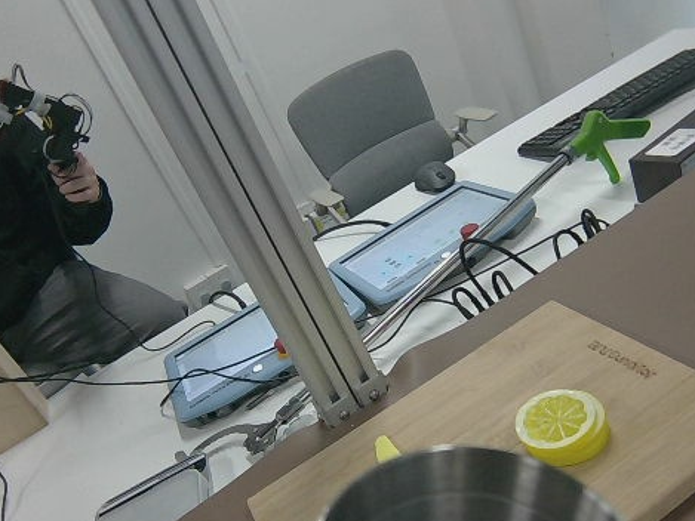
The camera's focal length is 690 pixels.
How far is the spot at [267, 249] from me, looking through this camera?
57.1 centimetres

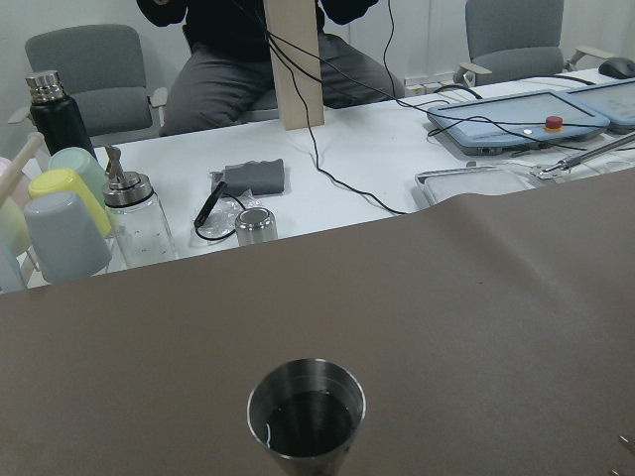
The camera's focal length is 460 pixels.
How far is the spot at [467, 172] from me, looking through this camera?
74.4 centimetres

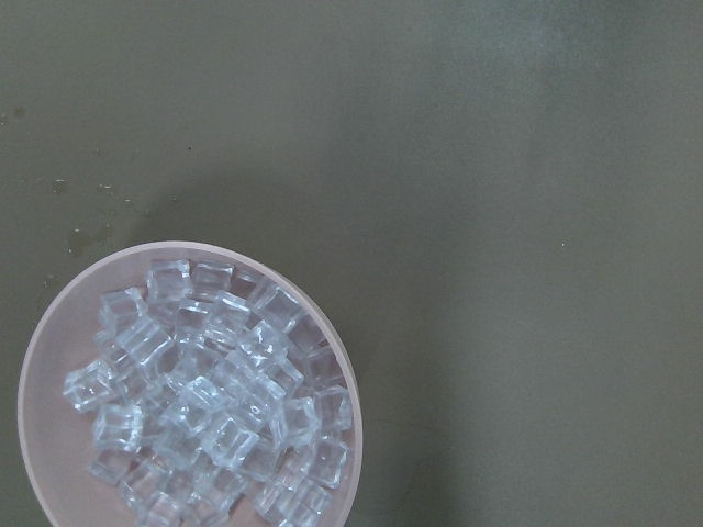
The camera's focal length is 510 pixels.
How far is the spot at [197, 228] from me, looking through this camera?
36.7 centimetres

